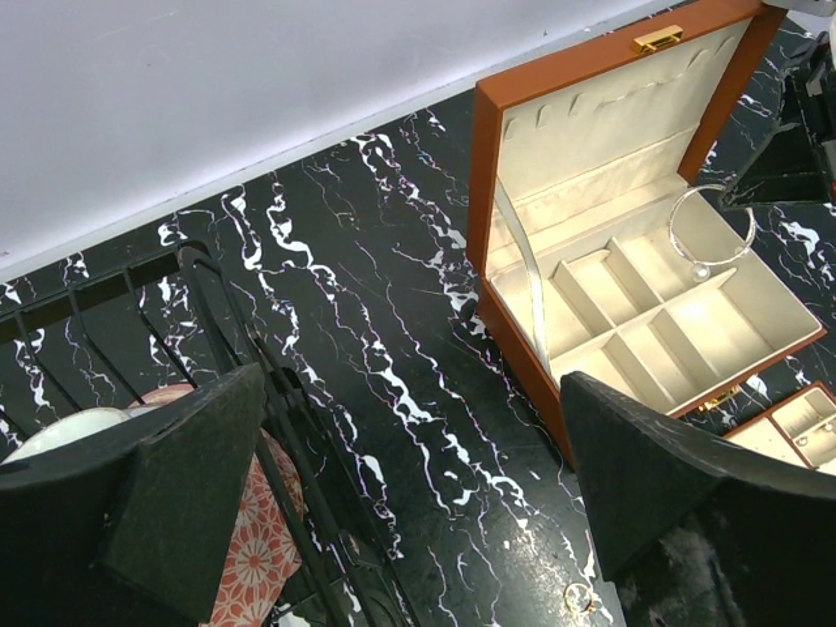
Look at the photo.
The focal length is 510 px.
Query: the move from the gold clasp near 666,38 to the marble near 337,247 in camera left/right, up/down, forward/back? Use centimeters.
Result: left 23.7, then down 10.2, then forward 20.7
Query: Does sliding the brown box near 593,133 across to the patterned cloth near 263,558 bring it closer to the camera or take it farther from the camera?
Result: closer
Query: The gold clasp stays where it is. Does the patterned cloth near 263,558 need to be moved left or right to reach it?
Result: right
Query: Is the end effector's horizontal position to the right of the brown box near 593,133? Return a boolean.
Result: false
